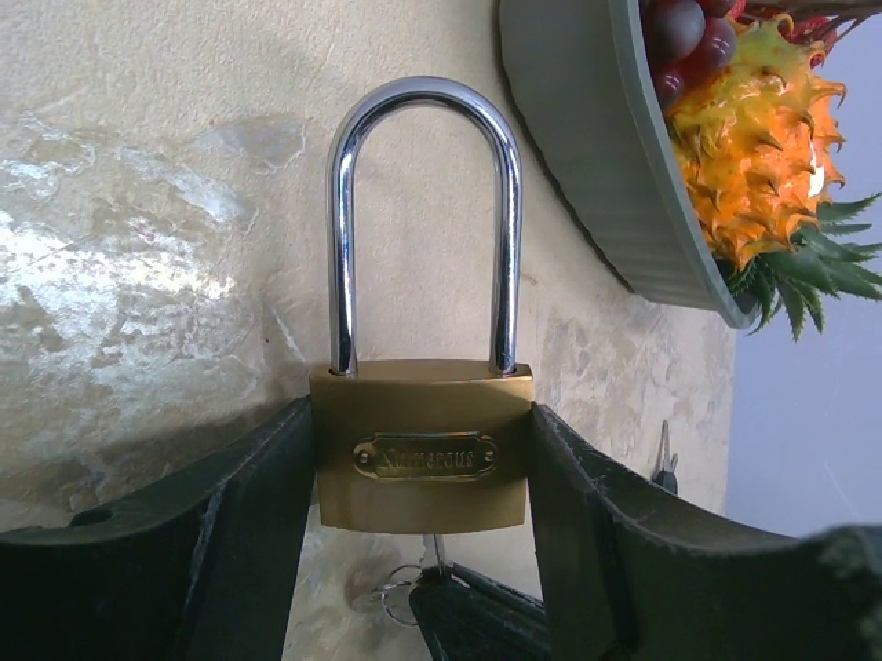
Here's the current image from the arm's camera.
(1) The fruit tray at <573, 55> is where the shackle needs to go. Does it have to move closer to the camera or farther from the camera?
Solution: farther
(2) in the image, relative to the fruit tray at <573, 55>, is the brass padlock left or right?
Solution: left
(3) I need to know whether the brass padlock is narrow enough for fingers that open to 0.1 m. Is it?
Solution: Yes
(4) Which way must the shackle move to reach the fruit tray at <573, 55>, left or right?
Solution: right
